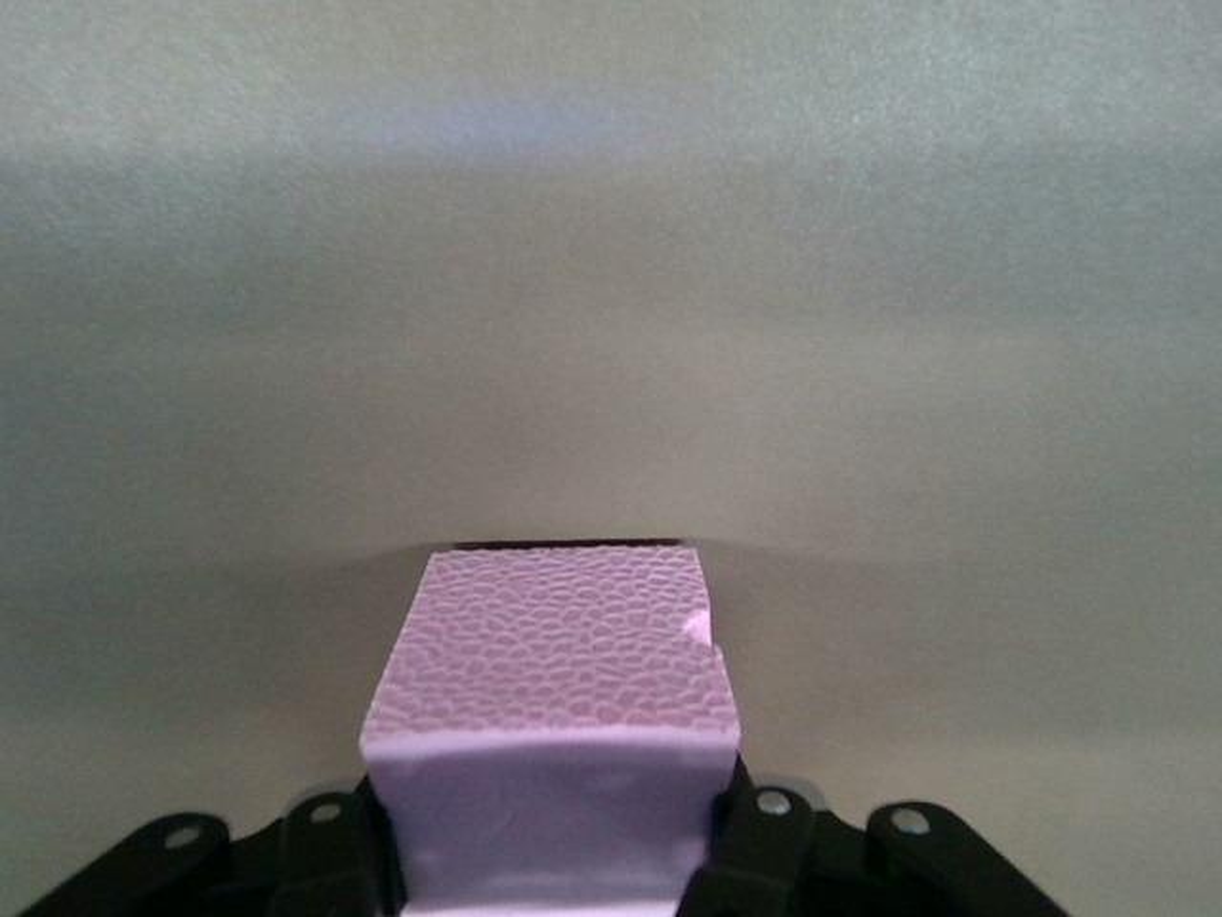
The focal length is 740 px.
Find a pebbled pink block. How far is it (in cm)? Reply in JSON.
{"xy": [548, 736], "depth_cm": 11.5}
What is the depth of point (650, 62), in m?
0.134
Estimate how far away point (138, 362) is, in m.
0.155
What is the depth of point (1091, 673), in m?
0.186
